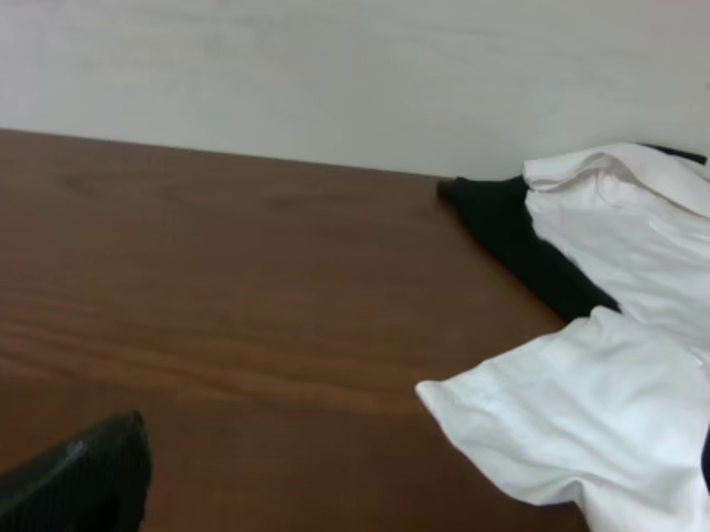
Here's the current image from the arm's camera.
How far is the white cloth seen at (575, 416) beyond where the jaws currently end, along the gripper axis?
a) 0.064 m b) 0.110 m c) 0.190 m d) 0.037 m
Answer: c
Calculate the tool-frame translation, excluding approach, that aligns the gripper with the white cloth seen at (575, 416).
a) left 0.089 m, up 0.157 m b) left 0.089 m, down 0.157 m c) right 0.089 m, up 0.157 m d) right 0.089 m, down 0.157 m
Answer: d
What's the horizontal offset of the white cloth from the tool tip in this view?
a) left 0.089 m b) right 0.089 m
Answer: b
